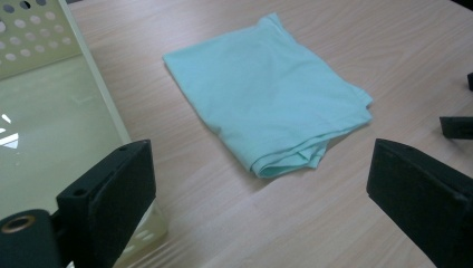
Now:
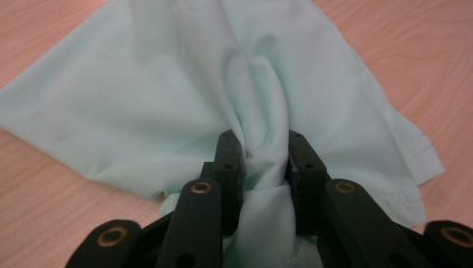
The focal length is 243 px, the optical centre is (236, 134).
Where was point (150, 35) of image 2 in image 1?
[224, 59]
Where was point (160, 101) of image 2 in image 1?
[227, 83]
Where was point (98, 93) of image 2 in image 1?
[202, 78]
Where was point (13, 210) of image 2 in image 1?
[169, 114]
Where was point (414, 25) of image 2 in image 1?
[346, 65]
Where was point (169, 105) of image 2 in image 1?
[230, 85]
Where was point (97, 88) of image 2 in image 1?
[202, 76]
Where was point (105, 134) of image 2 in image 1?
[204, 93]
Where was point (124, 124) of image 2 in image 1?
[212, 90]
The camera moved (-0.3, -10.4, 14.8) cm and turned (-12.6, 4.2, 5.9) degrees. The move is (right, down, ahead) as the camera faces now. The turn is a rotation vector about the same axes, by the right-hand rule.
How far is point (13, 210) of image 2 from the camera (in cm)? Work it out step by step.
Same point in image 1: (169, 114)
Lens distortion: small
Corrected for the turn = (169, 114) rotated by (12.6, -4.2, -5.9) degrees = (141, 66)
Shift in y = 66 - 210 = -144 px
Pixels from centre = 66 - 134 = -68 px
Depth = (focal length · move down - pixels from centre · move ahead) / shift = (243 · (-10.4) - (-68) · 14.8) / (-144) = (-2527.2 - (-1006.4)) / (-144) = -1520.8 / (-144) = 10.6 cm
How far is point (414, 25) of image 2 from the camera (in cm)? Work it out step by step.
Same point in image 1: (346, 65)
Lens distortion: small
Corrected for the turn = (346, 65) rotated by (12.6, -4.2, -5.9) degrees = (324, -6)
Shift in x = 324 - 414 = -90 px
Pixels from centre = 324 - 236 = 88 px
Depth = (focal length · move right - pixels from centre · move ahead) / shift = (243 · (-0.3) - 88 · 14.8) / (-90) = (-72.9 - 1302.4) / (-90) = -1375.3 / (-90) = 15.3 cm
